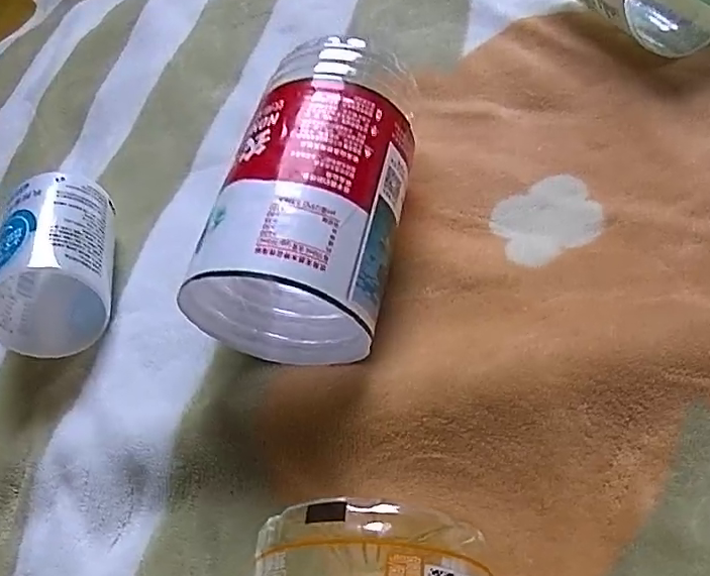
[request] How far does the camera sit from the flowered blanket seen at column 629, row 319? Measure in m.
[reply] About 0.177 m
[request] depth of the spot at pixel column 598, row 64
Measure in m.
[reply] About 0.264 m
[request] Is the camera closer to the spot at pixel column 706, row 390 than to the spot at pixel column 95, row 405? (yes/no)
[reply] Yes
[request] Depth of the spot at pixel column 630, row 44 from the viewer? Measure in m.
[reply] About 0.264 m
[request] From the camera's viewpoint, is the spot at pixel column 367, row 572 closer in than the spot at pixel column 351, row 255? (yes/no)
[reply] Yes
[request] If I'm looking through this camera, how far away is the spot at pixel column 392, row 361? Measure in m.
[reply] About 0.202 m
